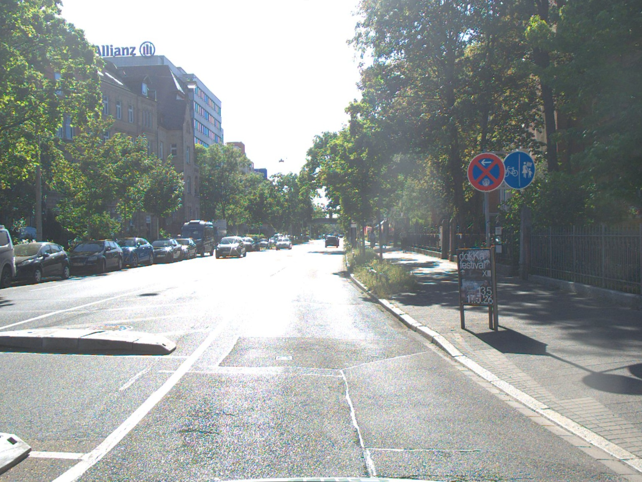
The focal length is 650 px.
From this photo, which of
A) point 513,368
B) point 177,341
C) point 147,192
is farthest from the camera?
point 147,192

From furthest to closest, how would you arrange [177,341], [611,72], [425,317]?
[611,72], [425,317], [177,341]

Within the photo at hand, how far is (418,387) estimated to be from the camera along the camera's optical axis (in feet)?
22.6

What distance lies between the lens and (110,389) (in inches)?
252

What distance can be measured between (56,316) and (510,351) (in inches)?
323

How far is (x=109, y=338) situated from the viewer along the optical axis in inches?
345

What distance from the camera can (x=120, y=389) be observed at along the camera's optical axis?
6.48 meters

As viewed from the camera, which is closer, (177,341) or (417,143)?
(177,341)

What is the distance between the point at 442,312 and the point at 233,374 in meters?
6.25

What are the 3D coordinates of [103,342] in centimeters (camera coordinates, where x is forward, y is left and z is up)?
(863, 292, -129)

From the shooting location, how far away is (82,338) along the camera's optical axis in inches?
345

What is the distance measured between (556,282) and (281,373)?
10.6m

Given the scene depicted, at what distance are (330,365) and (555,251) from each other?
400 inches

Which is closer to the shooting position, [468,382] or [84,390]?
[84,390]

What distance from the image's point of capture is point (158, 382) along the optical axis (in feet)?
22.6

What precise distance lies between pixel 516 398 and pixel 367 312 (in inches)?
285

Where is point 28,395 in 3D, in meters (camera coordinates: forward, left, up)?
(6.16, 2.81, -1.42)

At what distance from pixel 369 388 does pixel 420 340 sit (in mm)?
3480

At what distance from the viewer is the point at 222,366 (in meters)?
7.93

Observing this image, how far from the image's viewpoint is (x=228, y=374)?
23.8 feet

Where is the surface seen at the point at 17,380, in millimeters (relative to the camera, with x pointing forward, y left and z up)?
(6764, 3206, -1401)

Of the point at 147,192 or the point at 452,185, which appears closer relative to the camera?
the point at 452,185

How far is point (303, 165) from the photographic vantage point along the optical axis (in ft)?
235
